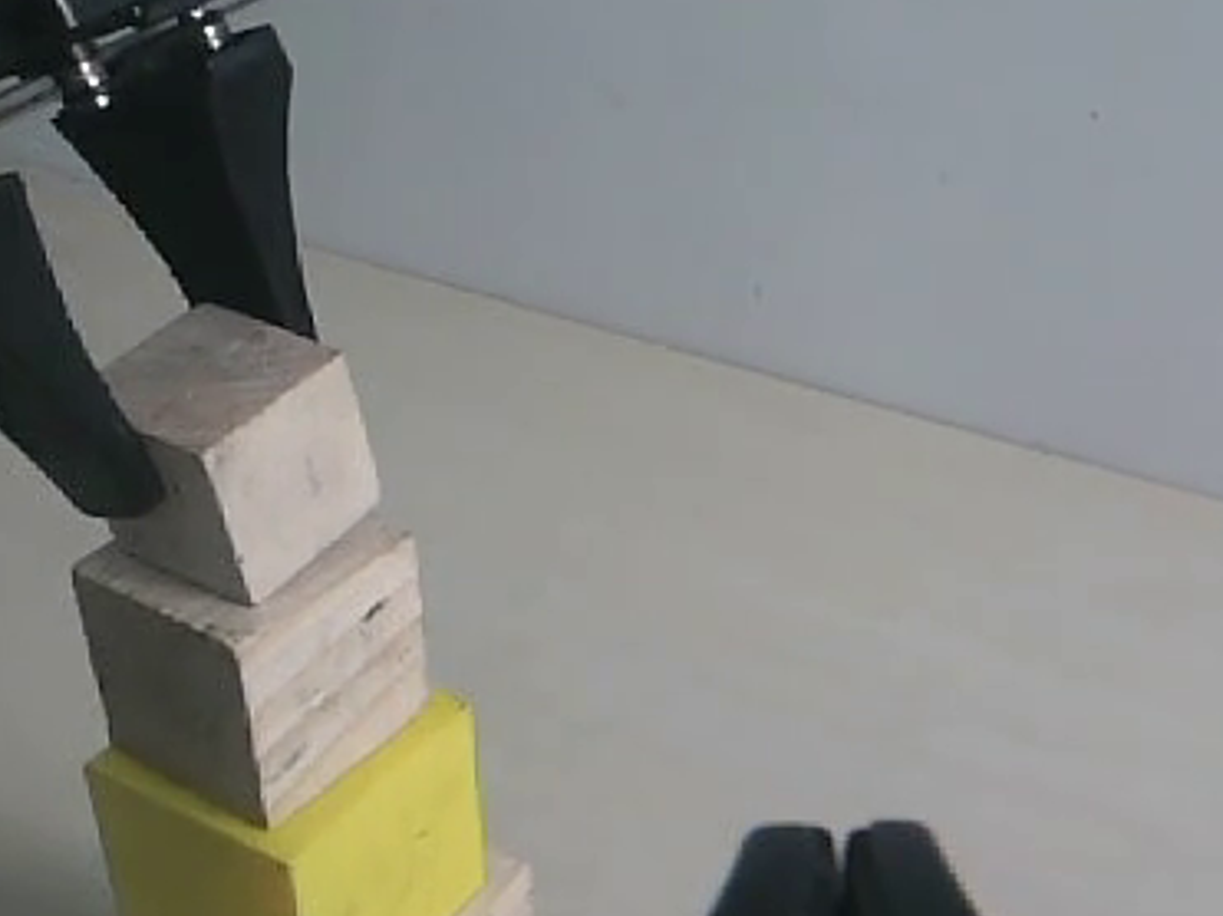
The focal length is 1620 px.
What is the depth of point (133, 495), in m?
0.309
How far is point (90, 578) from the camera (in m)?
0.330
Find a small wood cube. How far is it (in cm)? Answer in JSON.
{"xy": [242, 410], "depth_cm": 31.4}
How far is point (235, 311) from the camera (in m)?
0.348
